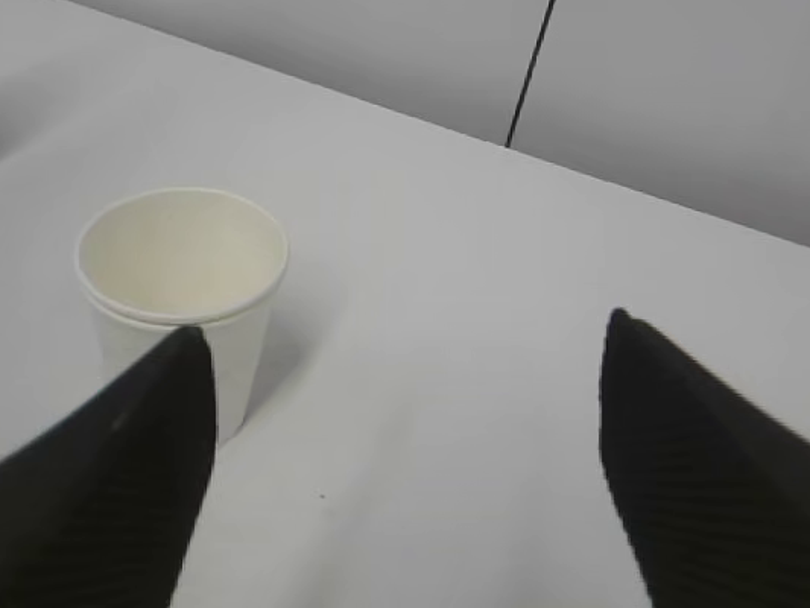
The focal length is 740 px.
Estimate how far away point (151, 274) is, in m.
0.290
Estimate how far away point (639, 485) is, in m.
0.105
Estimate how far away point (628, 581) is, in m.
0.289
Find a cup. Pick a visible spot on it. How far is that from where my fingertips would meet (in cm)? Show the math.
Where the fingertips would meet: at (409, 371), depth ≈ 12.1 cm
Cup: at (181, 289), depth ≈ 30.1 cm
Ahead = object depth - fingertip depth = 30.1 - 12.1 = 18.0 cm
Right of the fingertips ≈ -9.3 cm
Down from the fingertips ≈ 0.4 cm
Straight-line distance = sqrt(ahead^2 + right^2 + down^2) = sqrt(18.0^2 + (-9.3)^2 + 0.4^2) = 20.3 cm
